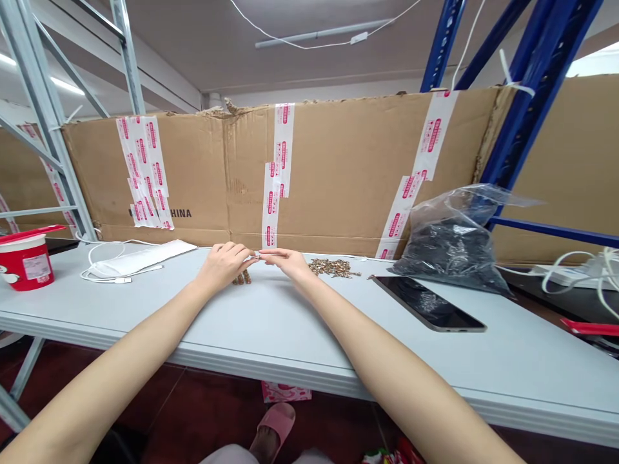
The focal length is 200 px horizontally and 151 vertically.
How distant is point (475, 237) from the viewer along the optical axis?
0.494 metres

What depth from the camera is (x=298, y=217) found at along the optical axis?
0.575 metres

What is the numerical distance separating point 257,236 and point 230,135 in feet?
1.202

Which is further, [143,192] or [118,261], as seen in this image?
[143,192]

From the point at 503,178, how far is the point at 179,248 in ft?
2.652

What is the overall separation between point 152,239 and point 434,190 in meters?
0.833

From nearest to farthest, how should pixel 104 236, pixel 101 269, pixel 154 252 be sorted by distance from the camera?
pixel 101 269 < pixel 154 252 < pixel 104 236

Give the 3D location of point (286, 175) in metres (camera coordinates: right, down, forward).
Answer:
(-0.062, -0.195, 0.527)

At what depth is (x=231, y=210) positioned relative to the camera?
0.559 metres

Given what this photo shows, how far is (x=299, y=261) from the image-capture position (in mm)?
350

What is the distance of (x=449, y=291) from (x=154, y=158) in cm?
80.2

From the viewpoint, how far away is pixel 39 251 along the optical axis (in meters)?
0.273

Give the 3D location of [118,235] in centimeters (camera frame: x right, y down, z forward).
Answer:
(-66.5, 1.6, 56.2)

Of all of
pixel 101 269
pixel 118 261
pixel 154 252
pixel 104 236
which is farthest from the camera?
pixel 104 236

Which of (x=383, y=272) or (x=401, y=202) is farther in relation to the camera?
(x=401, y=202)

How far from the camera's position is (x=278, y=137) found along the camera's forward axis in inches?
19.15

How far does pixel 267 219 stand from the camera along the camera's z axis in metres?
0.571

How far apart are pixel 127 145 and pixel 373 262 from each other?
79.5 cm

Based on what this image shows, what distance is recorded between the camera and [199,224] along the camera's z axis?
0.571m

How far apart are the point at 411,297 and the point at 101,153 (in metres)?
0.981

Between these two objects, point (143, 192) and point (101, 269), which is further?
point (143, 192)

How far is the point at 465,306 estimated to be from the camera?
1.349ft

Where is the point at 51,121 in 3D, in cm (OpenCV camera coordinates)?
(-70.4, -41.3, 38.8)
